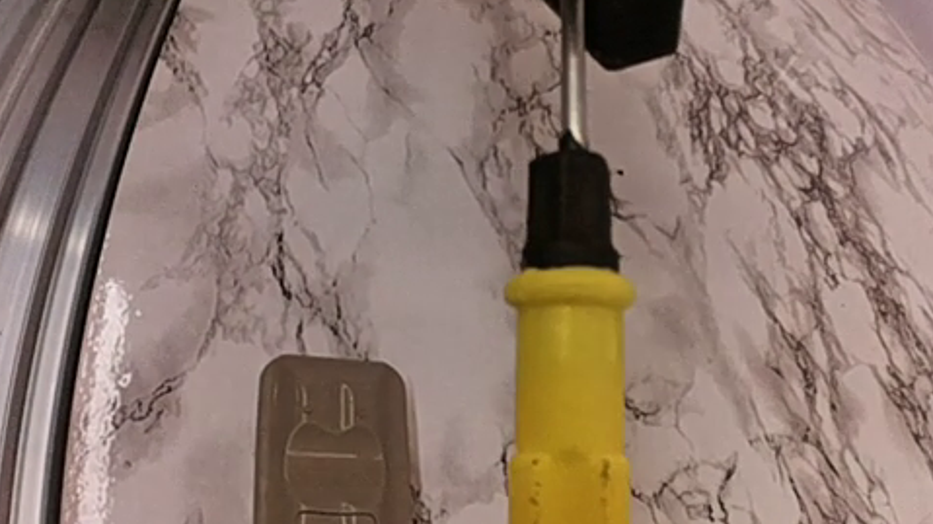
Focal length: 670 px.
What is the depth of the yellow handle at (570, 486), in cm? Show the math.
Actual size ≈ 1.6 cm
Edge pixels: (509, 486), (630, 486)
Size in the image = 630 − 509 = 121 px
Depth = focal length × actual size / size in the image = 670 × 1.6 / 121 = 8.9 cm
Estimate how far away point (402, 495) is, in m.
0.19
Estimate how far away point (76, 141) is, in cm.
23.6
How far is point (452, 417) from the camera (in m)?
0.23
